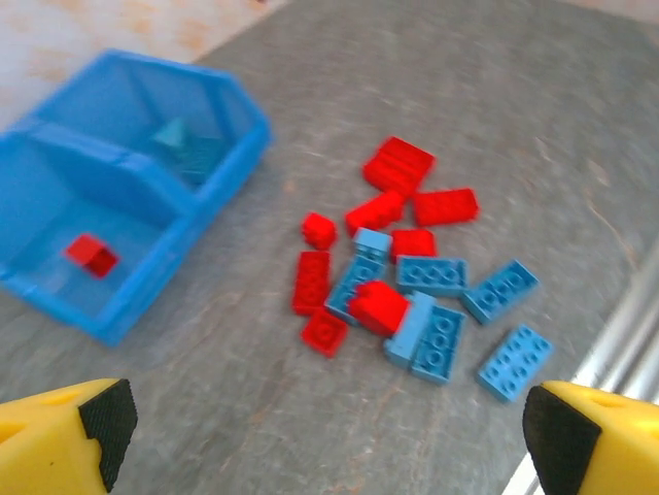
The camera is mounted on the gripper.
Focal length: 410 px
Prompt: Which is farther from the gripper's fingertips, the light blue lego at (525, 351) or the red lego at (440, 206)?
Response: the red lego

Prompt: Which is it in the photo: is the red lego at (440, 206) to the left or to the right of the small red studded plastic brick at (323, 334)?
Response: right

Prompt: The red lego at (440, 206) remains still. In the picture, must the small red studded plastic brick at (323, 334) travel down or up to get to it?
Response: up

